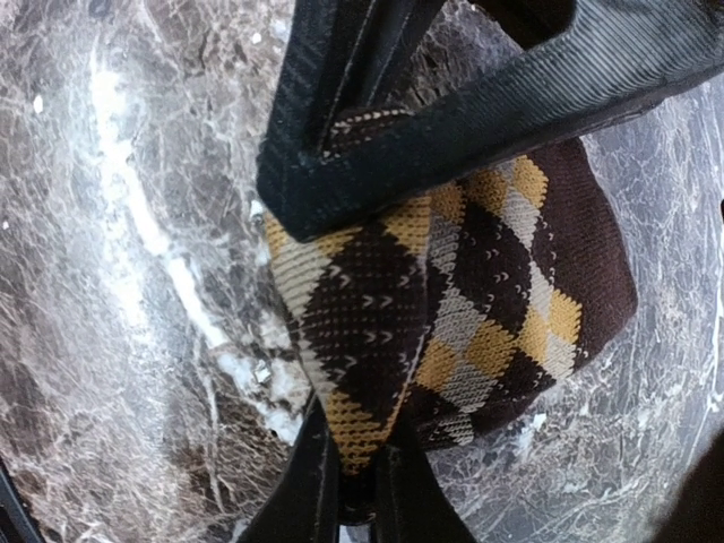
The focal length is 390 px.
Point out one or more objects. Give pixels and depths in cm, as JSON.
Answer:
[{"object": "sock", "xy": [488, 293], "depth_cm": 9.0}]

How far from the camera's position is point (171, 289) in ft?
0.290

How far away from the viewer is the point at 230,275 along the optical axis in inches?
3.62

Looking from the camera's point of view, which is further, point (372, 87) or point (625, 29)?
point (372, 87)

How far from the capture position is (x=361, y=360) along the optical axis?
6.5cm

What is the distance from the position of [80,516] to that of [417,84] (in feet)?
0.542

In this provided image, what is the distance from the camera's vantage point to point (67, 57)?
0.076 meters

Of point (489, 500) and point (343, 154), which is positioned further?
point (489, 500)

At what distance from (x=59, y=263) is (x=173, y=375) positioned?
0.138 feet

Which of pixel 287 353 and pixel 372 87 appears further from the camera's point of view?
pixel 287 353

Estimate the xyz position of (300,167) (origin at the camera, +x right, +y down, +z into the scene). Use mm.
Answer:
(-9, -19, 67)

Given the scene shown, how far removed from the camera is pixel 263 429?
0.314 ft

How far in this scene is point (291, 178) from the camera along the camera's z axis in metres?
0.069

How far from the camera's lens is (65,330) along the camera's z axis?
81 millimetres

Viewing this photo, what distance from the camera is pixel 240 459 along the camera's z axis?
95mm

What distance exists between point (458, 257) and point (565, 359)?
45 millimetres

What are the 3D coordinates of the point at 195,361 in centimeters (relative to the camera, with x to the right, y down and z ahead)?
(-3.9, 2.2, 9.1)

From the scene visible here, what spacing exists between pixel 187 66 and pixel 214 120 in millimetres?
18
